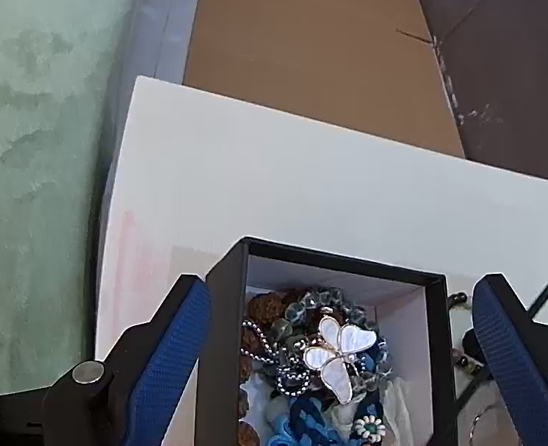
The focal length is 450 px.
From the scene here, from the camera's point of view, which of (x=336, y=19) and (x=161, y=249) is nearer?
(x=161, y=249)

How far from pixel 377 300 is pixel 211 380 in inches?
3.94

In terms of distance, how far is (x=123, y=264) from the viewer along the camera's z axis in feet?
0.673

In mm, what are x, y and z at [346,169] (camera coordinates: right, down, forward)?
(45, -33, 281)

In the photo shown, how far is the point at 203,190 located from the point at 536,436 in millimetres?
199

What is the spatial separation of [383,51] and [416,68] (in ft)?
0.342

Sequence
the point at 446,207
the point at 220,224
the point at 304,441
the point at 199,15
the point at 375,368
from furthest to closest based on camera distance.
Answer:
1. the point at 199,15
2. the point at 446,207
3. the point at 220,224
4. the point at 375,368
5. the point at 304,441

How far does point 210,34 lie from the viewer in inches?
33.65

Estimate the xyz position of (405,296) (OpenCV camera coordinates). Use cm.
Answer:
(6.6, 3.8, 22.1)

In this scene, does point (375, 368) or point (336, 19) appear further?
point (336, 19)

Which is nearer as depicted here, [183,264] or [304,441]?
[304,441]

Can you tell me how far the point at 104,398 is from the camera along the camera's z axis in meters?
0.078

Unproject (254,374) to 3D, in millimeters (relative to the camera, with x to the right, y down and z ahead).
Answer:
(-10, 70, 201)

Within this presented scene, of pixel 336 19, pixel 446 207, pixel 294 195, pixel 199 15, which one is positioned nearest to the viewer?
pixel 294 195

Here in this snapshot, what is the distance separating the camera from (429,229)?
0.289 m

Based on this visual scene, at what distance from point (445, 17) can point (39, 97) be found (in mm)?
1192

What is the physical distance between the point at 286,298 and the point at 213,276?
3.6cm

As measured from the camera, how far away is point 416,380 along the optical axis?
20.2 centimetres

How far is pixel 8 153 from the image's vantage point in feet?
0.653

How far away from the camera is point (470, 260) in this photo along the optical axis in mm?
293

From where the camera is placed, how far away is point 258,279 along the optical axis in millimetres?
202

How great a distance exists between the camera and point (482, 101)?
3.156 ft

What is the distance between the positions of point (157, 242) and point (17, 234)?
70mm
